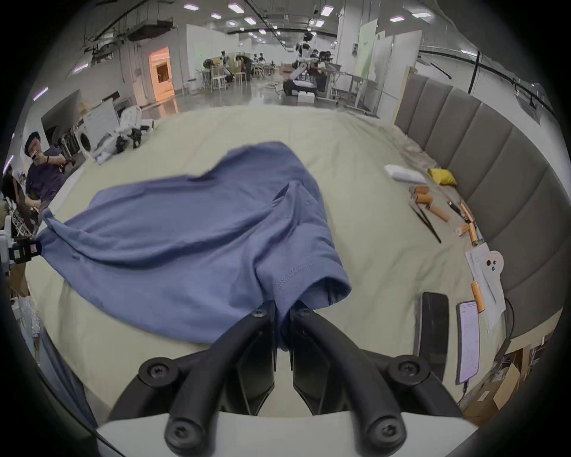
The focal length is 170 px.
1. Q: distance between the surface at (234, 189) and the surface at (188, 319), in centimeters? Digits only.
22.8
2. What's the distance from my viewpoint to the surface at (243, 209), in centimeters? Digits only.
26.8
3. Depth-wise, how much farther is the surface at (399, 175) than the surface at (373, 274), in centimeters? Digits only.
13.7
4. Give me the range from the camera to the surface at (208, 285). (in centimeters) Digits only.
18.6
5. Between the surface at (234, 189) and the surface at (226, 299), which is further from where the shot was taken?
surface at (234, 189)
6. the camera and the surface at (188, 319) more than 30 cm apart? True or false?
False
